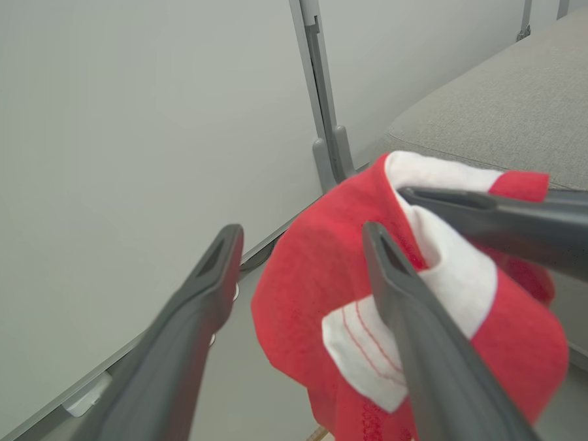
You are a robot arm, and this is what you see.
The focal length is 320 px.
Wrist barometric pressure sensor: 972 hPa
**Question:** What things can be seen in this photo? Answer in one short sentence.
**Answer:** A red and white cloth, dark gripper fingers, pale panels with grey metal supports, and a grey padded surface are in view.

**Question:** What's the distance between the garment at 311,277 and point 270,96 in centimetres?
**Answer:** About 60.4 cm

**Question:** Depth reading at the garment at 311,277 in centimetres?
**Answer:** About 12.9 cm

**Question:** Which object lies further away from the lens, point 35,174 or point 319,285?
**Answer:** Point 35,174

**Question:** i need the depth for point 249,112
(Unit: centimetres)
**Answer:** About 64.3 cm

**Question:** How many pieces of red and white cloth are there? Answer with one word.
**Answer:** One

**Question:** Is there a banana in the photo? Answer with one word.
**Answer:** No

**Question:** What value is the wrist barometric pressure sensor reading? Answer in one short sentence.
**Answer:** The wrist barometric pressure sensor reads 972 hPa.

